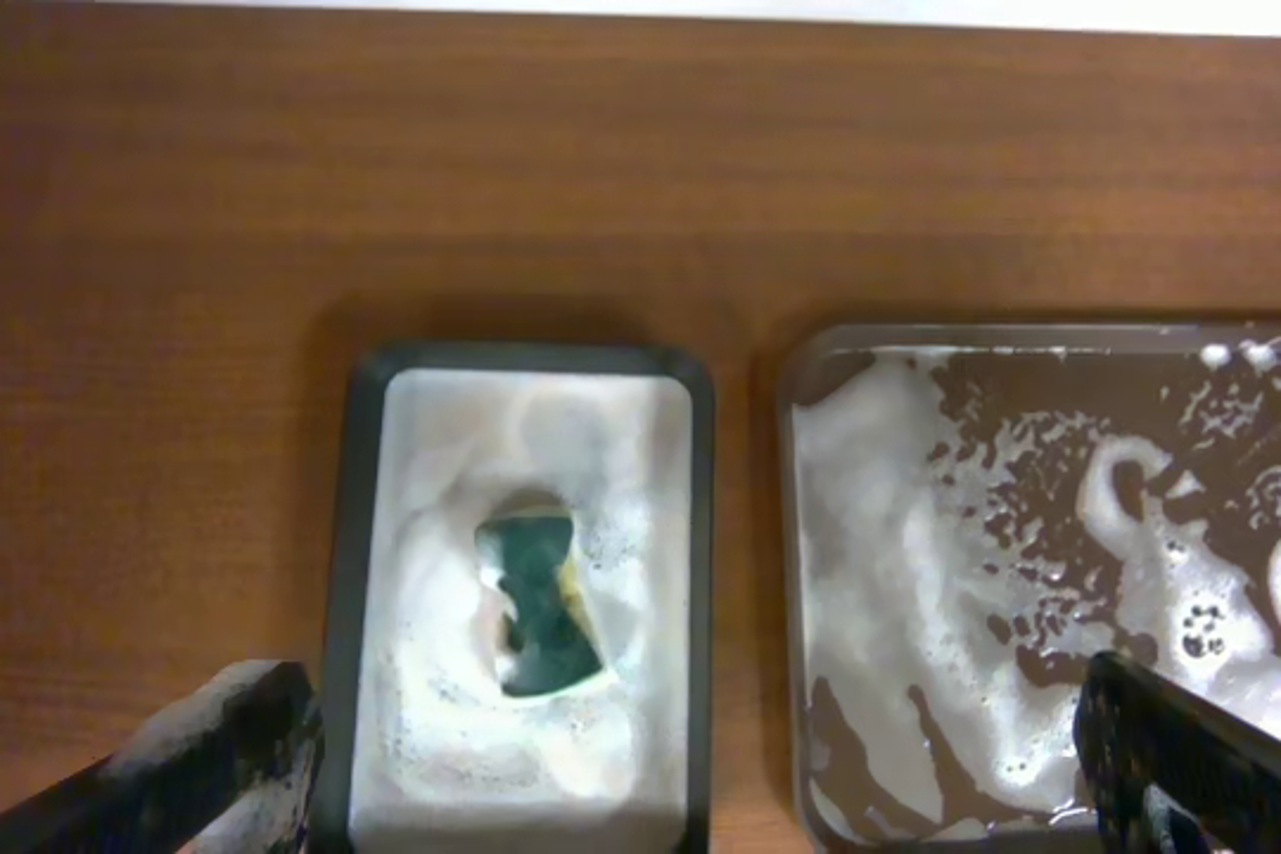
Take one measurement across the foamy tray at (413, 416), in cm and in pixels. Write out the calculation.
Actual size ~ 19.8 cm
Opposite edges: (331, 596), (711, 600)
Size in pixels = sqrt((711 - 331)**2 + (600 - 596)**2) = 380 px
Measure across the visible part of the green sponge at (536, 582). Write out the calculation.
Actual size ~ 8.9 cm
Opposite edges: (524, 513), (555, 691)
Size in pixels = sqrt((555 - 524)**2 + (691 - 513)**2) = 181 px
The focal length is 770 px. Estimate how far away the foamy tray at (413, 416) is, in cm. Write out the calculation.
Depth = focal length * actual size / size in pixels = 770 * 19.8 / 380 = 40.1 cm
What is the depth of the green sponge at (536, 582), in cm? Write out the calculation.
Depth = focal length * actual size / size in pixels = 770 * 8.9 / 181 = 37.9 cm
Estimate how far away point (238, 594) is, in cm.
40.2
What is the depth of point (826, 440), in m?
0.45
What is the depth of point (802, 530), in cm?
43.6
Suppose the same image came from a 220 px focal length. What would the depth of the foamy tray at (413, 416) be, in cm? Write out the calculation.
Depth = focal length * actual size / size in pixels = 220 * 19.8 / 380 = 11.5 cm
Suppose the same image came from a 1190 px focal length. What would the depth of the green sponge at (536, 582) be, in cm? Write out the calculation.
Depth = focal length * actual size / size in pixels = 1190 * 8.9 / 181 = 58.5 cm
